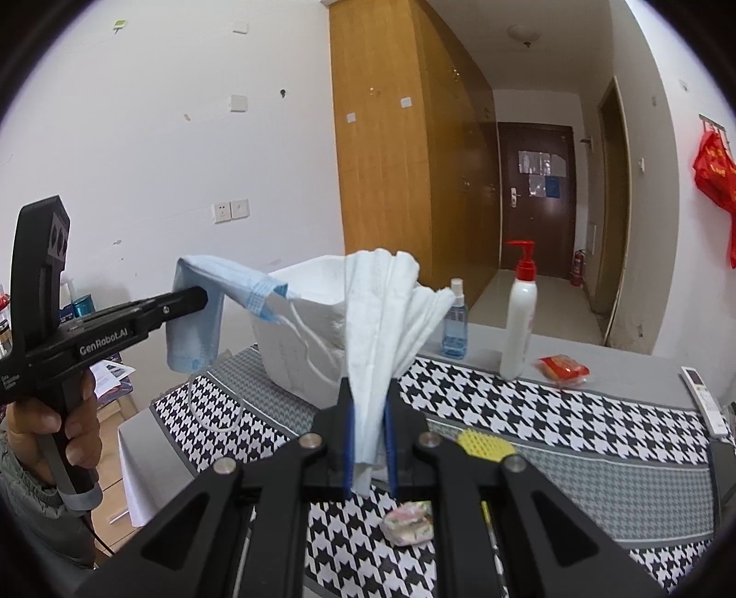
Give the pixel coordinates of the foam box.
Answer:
(303,340)

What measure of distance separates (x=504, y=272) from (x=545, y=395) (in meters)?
3.56

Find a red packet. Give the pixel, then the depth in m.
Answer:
[560,368], 0.345 m

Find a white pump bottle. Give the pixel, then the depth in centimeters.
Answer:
[517,322], 34.0 centimeters

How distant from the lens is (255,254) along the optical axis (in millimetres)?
1242

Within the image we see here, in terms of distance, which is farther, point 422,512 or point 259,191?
point 259,191

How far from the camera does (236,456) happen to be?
0.917 feet

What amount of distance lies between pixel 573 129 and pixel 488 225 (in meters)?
1.93

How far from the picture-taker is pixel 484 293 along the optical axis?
2783 mm

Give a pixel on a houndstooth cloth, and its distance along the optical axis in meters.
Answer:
(574,414), 0.283 meters

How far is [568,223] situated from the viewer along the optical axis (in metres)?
2.81

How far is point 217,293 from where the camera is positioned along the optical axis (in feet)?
0.65

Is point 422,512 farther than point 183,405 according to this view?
No

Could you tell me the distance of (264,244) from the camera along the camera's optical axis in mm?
1271

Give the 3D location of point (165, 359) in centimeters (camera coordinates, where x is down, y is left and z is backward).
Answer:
(19.3, 84.0, -93.5)

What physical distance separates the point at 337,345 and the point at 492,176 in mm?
3270

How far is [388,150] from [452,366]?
1346 millimetres

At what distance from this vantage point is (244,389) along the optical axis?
1.329 ft

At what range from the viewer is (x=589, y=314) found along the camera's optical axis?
2.12 metres

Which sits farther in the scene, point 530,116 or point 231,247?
point 530,116

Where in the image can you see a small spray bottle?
(455, 326)

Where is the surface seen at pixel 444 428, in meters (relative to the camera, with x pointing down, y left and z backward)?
(0.138, -0.090, -0.309)

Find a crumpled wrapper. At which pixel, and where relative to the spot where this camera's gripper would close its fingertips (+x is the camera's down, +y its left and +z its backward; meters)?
[409,528], offset (0.136, -0.032, -0.046)
